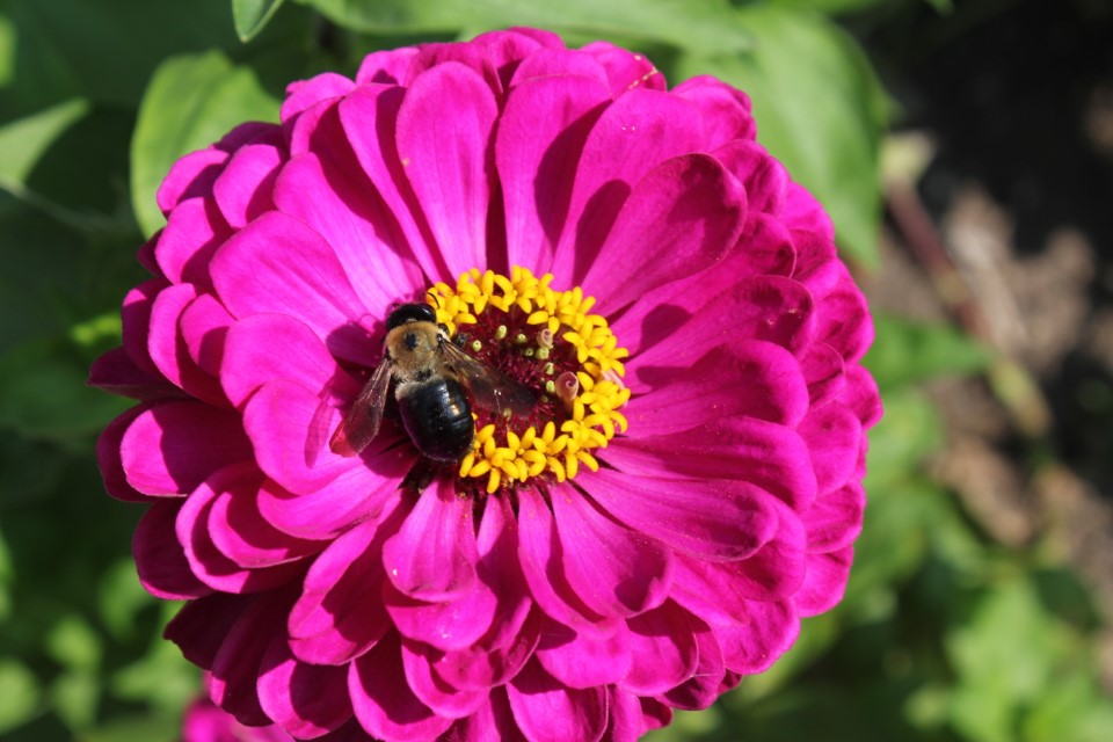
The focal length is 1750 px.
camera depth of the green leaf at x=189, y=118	253 mm
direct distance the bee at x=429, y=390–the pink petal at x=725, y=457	39 mm
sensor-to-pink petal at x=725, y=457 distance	226 mm
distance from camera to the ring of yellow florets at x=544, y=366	246 mm
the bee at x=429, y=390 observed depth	221 mm
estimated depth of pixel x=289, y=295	223 mm
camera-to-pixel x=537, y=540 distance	229 mm
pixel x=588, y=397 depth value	238 mm
